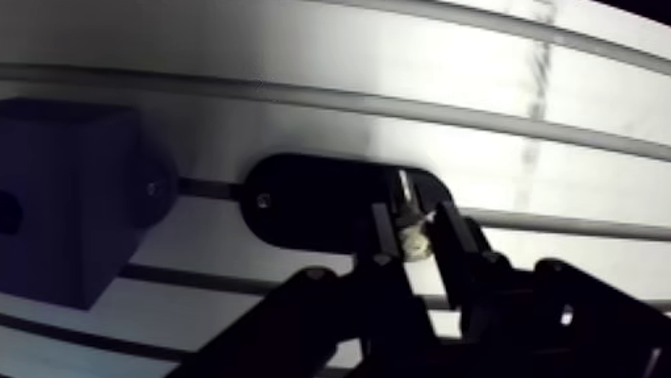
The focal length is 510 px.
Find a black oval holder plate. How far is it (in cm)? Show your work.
Position in the image: (308, 198)
Edge pixels: (339, 253), (349, 160)
Size in the image = √((349 - 339)² + (253 - 160)²) = 94 px
Actual size ≈ 4.4 cm
Distance from the camera = focal length × actual size / size in the image = 510 × 4.4 / 94 = 23.9 cm
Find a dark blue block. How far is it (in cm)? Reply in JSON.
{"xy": [37, 156], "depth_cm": 16.6}
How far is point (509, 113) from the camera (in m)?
0.242
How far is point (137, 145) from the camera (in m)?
0.229
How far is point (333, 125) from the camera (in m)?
0.240
